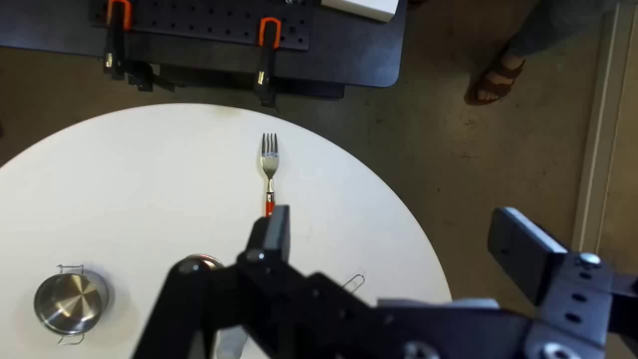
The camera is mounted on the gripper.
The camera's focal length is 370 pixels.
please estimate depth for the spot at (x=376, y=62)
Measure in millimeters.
The camera is 581 mm from the spot at (x=376, y=62).

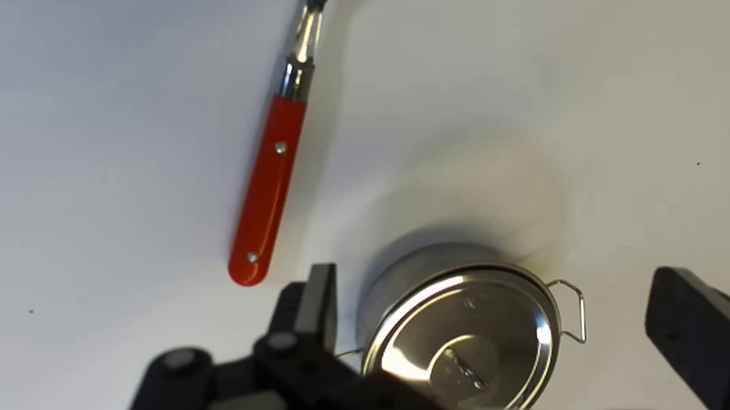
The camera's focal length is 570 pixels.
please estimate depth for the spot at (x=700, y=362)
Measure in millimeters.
The camera is 134 mm from the spot at (x=700, y=362).

